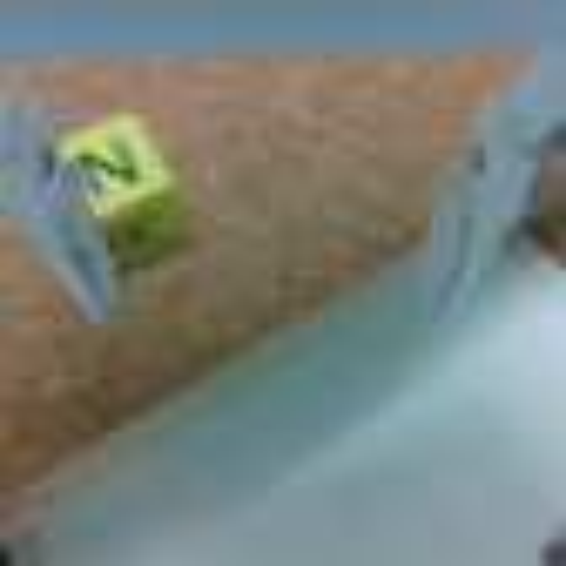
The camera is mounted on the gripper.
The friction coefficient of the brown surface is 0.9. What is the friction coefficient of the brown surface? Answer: The friction coefficient of the brown surface is 0.9.
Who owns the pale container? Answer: The photo doesn't show who owns it, so I can't tell.
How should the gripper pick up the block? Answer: Grasp it gently by opposite sides.
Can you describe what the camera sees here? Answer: Two pale gripper fingers reach in from the left and right over a brown, carpet-like surface. A yellow-green block with dark markings sits by the left finger, and a whitish open container fills the lower right.
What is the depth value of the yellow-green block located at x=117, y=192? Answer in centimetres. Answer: Its depth is about 24.3cm.
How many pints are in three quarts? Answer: Six pints
